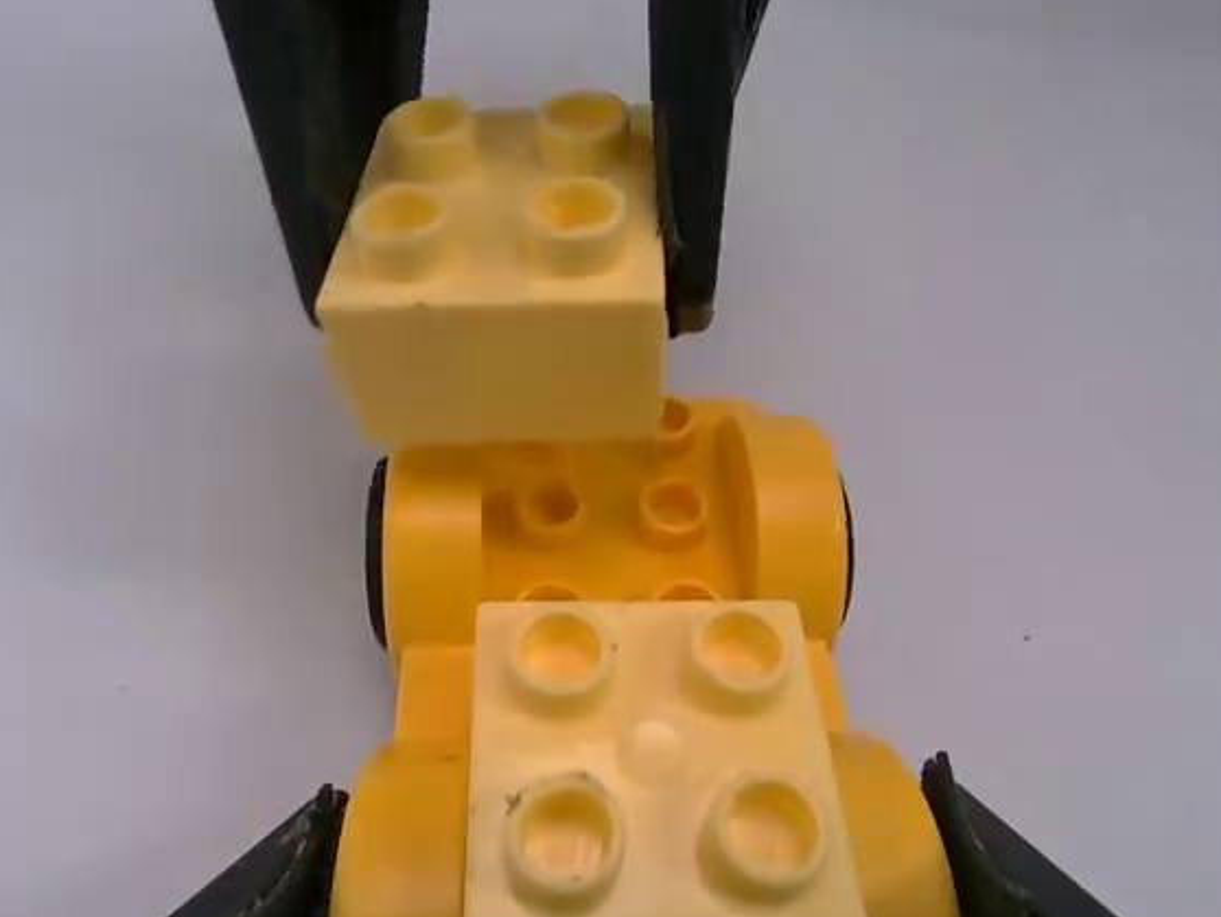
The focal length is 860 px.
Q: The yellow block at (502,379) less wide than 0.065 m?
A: Yes
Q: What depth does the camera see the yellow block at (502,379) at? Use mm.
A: Roughly 86 mm from the viewpoint.
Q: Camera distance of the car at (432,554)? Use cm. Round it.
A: I'd estimate 10 cm.
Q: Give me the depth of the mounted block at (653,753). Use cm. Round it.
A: The camera is 7 cm from the mounted block at (653,753).
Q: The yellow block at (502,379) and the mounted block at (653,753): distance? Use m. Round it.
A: It comes to 0.04 m.
